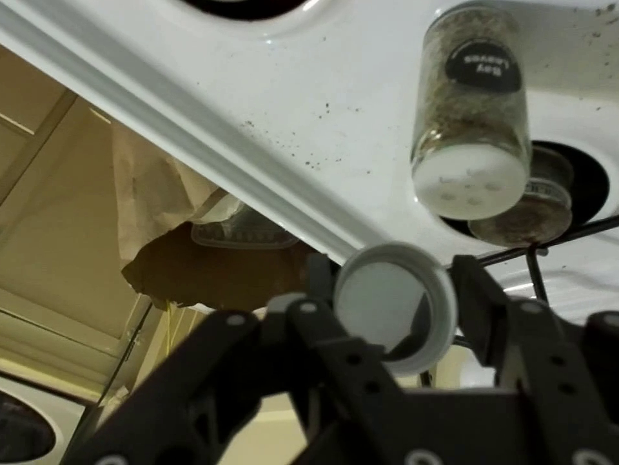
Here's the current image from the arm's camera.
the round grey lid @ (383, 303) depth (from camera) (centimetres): 17
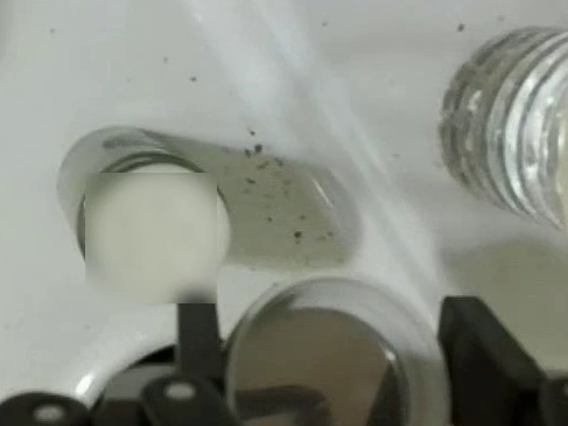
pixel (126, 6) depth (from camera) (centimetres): 30
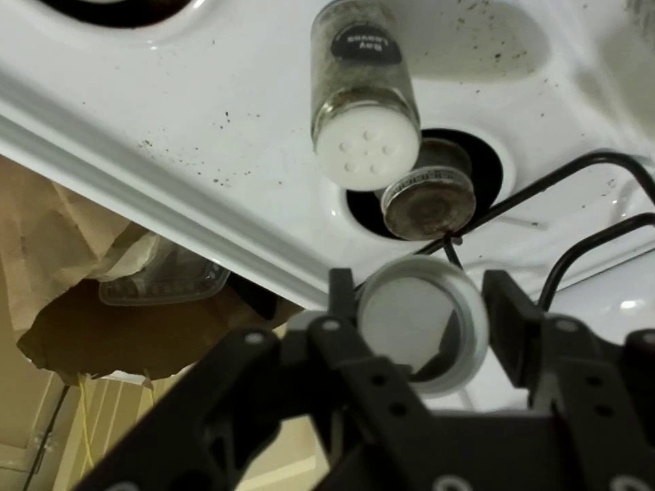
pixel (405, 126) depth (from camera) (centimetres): 18
